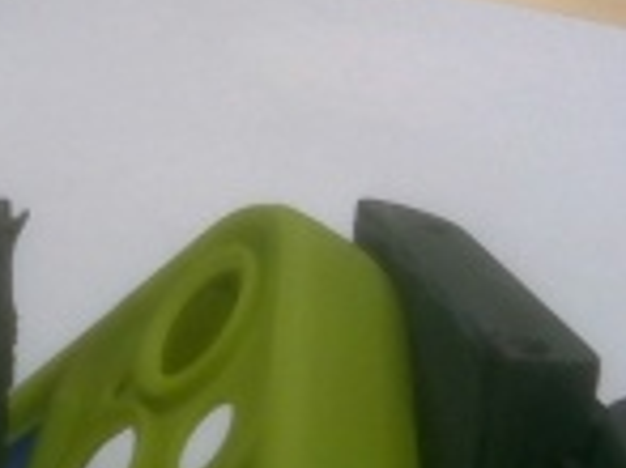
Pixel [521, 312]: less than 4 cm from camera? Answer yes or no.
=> No
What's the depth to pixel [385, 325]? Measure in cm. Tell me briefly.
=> The z-distance from the camera to pixel [385, 325] is 8.1 cm.
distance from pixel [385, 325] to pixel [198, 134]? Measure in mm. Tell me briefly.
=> Between pixel [385, 325] and pixel [198, 134], the distance is 290 mm.
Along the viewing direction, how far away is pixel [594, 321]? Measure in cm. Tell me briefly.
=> The depth of pixel [594, 321] is 27.5 cm.
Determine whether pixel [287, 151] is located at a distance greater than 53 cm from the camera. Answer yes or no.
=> No
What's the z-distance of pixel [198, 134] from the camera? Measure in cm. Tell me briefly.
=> From where the picture was taken, pixel [198, 134] is about 36.3 cm away.
